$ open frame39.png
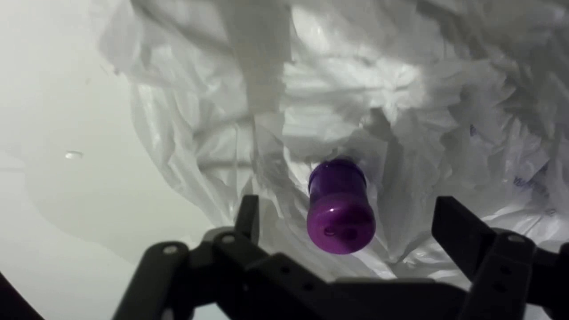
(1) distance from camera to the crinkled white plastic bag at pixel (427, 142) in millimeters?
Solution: approximately 230mm
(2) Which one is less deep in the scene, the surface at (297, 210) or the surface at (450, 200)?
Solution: the surface at (450, 200)
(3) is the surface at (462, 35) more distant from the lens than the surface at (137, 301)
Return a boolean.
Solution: true
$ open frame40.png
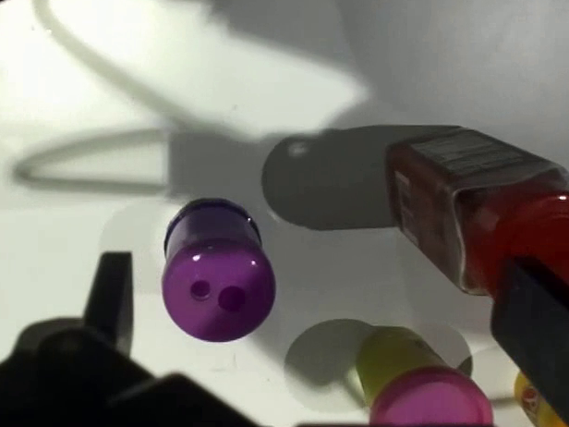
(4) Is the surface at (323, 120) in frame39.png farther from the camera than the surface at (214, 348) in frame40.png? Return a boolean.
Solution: false
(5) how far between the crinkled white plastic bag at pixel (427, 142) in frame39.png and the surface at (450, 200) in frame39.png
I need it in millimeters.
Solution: approximately 92mm
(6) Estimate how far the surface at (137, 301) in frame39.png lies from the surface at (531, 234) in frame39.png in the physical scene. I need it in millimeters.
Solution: approximately 273mm
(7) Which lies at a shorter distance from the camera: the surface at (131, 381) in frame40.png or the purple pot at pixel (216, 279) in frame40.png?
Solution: the surface at (131, 381) in frame40.png
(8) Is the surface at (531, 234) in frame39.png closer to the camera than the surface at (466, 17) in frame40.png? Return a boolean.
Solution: true
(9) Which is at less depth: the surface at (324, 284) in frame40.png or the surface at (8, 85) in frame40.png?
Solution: the surface at (8, 85) in frame40.png
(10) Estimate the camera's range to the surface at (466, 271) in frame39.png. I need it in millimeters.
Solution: approximately 133mm
